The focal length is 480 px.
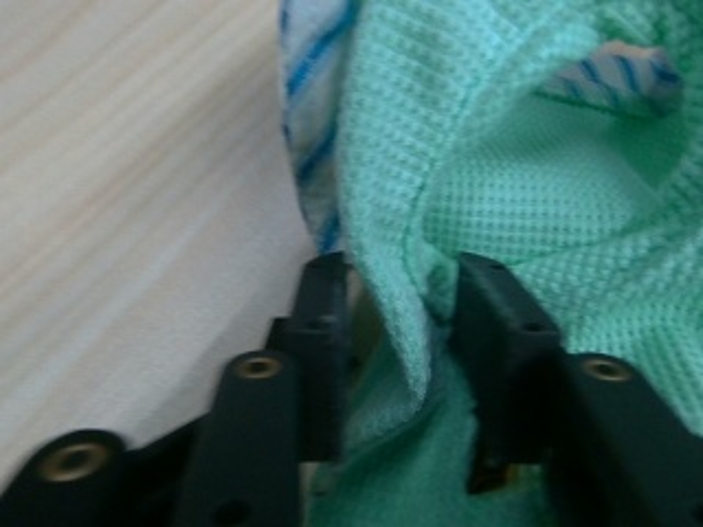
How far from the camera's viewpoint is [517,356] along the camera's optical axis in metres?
0.073

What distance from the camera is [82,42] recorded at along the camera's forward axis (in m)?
0.147

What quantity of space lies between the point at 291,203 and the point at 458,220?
4.9 centimetres

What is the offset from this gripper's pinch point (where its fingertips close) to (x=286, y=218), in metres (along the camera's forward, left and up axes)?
(0.016, 0.029, 0.020)

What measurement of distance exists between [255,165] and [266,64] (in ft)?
0.121

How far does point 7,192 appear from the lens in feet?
0.415

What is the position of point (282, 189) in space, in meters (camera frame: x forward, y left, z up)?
(0.133, 0.019, 0.020)

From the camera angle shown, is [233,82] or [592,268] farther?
[233,82]

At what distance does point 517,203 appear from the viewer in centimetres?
10.5

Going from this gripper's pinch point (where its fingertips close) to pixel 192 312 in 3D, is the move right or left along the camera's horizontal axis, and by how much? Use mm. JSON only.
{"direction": "left", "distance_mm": 51}

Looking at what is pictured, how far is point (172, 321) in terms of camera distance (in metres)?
0.117

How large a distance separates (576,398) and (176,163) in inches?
4.53

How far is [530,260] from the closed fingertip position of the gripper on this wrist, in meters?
0.030

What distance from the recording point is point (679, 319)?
100 mm

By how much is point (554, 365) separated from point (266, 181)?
3.58 inches

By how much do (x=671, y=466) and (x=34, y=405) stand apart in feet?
0.396

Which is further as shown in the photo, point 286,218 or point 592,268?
point 286,218

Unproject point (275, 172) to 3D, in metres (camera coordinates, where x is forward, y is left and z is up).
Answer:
(0.134, 0.021, 0.026)

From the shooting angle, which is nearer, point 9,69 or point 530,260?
point 530,260

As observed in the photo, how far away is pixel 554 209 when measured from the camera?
10.5 cm

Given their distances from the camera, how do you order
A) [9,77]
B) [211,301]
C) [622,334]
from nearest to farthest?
[622,334] < [211,301] < [9,77]

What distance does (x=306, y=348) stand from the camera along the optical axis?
0.246 ft

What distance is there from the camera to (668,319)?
0.099 meters

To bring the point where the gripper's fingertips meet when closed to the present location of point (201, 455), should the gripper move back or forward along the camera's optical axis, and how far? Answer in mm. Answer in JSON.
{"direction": "back", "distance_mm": 58}

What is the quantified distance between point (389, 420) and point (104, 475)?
50 mm

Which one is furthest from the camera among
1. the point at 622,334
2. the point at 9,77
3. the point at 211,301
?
the point at 9,77

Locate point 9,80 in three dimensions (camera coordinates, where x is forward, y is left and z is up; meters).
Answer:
(0.140, 0.099, 0.053)
